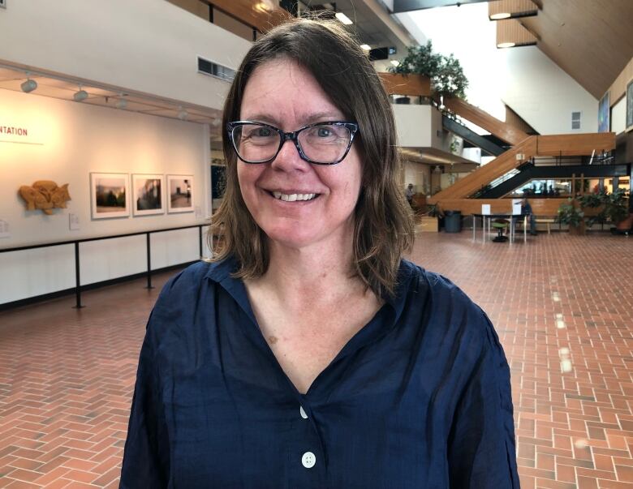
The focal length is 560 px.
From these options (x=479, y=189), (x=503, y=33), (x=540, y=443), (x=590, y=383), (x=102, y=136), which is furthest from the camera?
(x=503, y=33)

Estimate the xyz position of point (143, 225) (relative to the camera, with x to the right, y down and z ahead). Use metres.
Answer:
(-3.49, -0.38, 11.29)

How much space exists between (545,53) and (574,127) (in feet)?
14.1

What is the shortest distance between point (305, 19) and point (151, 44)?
28.5ft

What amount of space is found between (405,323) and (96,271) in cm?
987

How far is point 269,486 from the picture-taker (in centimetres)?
108

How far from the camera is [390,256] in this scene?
4.09 ft

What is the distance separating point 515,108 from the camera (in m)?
31.8

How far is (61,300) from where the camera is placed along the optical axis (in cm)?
916

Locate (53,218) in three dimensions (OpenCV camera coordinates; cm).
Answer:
(-427, -42, 909)

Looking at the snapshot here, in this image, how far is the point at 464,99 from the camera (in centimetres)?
2675

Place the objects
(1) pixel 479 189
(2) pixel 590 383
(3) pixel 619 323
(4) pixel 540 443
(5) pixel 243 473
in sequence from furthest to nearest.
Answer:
(1) pixel 479 189 > (3) pixel 619 323 > (2) pixel 590 383 > (4) pixel 540 443 > (5) pixel 243 473

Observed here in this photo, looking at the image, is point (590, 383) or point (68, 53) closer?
point (590, 383)

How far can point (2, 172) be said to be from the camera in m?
8.09

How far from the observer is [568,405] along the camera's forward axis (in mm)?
4637

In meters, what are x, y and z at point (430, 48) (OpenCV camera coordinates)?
(4.91, -8.46, 24.14)

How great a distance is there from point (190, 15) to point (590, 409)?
9.04m

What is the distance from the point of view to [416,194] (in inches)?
1054

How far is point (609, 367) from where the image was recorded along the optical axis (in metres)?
5.59

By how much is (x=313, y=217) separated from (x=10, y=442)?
393cm

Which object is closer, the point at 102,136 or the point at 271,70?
the point at 271,70

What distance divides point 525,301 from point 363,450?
836 cm
